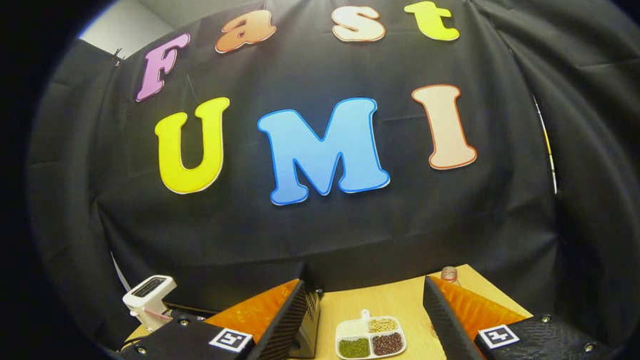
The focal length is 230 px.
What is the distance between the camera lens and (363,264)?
636mm

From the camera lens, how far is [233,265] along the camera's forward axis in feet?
2.196

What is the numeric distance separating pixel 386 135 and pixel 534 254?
0.776 meters

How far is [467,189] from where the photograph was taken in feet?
1.943

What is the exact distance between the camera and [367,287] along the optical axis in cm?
63.5

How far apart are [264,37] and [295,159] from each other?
516mm

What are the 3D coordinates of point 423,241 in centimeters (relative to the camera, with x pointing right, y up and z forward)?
(31.0, -21.5, 61.6)

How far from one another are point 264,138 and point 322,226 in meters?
0.333

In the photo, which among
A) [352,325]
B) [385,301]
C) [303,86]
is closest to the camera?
[352,325]

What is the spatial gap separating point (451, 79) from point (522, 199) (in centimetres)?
52.9

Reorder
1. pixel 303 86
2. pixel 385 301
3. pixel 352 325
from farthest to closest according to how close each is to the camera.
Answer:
pixel 303 86 > pixel 385 301 > pixel 352 325

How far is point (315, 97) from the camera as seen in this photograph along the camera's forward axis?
62.5cm

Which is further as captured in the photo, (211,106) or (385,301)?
(211,106)

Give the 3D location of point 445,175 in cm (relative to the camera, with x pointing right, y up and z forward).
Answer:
(36.9, 1.9, 59.9)

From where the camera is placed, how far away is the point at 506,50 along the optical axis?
0.510m

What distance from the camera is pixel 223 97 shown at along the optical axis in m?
0.646

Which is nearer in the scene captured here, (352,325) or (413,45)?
(352,325)

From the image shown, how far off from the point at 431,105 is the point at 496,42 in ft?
1.622

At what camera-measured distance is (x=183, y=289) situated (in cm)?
62.7

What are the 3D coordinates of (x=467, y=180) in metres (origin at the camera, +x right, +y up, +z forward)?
(0.446, 0.004, 0.591)

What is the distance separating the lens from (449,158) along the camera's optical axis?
592mm

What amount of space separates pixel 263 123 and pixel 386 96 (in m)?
0.371
